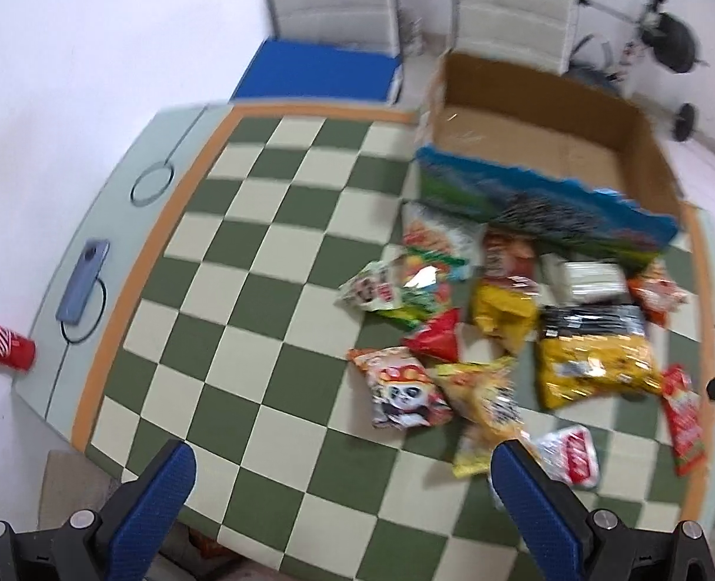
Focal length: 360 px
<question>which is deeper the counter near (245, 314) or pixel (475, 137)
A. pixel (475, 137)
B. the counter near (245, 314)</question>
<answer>A</answer>
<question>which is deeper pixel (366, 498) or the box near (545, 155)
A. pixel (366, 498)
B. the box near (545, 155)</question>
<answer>B</answer>
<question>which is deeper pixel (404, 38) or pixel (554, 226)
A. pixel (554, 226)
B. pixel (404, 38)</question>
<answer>B</answer>
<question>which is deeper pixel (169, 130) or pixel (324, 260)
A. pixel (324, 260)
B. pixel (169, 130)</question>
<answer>B</answer>
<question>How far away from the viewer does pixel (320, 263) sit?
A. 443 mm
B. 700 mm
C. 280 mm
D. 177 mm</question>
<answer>A</answer>
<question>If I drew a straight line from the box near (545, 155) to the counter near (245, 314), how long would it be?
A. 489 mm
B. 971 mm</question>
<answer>A</answer>
